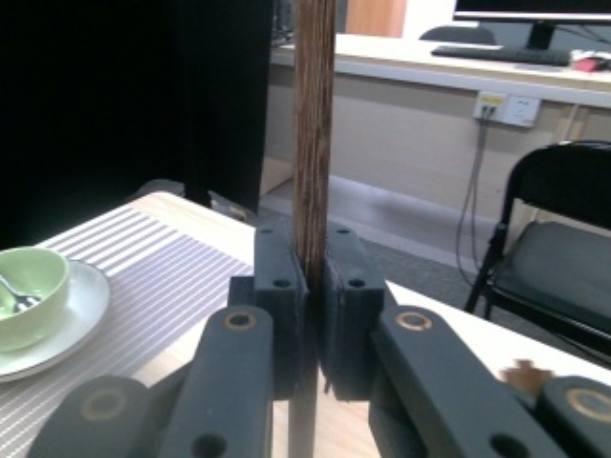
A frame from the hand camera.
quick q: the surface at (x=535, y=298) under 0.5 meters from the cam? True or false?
False
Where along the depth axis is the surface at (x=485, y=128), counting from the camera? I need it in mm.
Looks like 1409 millimeters.
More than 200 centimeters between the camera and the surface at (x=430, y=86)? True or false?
False
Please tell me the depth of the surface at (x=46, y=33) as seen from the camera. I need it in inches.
The depth is 49.3 inches.
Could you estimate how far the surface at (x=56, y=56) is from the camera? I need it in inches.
About 51.1 inches.
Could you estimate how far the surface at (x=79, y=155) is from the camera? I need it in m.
About 1.487 meters.
